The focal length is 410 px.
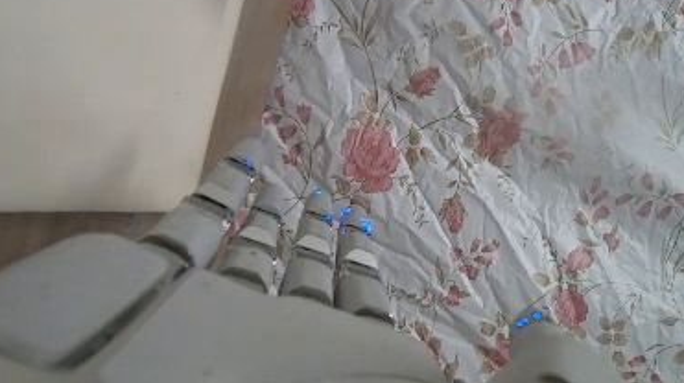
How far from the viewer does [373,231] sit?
54.0cm

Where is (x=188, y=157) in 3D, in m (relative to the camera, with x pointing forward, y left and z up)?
(0.278, 0.099, 0.020)

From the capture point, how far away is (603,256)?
546mm

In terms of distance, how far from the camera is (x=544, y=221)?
1.792ft

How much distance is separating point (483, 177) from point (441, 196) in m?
0.06

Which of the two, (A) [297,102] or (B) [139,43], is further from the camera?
(A) [297,102]

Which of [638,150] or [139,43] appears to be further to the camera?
[638,150]

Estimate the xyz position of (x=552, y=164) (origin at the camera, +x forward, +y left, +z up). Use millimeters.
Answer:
(543, -288, 34)

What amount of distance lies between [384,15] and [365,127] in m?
0.14

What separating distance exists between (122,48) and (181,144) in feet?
0.28

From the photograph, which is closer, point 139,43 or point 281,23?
point 139,43

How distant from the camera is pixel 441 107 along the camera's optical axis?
1.796 feet

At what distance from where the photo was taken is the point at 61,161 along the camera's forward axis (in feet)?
0.54

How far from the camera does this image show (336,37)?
55.3 cm

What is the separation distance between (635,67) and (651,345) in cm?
35.7

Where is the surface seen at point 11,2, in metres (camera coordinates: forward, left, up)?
(0.128, 0.095, 0.051)

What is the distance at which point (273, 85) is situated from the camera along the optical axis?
0.55 m

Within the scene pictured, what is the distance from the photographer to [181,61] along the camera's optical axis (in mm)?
239

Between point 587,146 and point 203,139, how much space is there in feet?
1.61

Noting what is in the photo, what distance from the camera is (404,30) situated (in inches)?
21.45

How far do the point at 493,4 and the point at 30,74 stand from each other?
0.53m
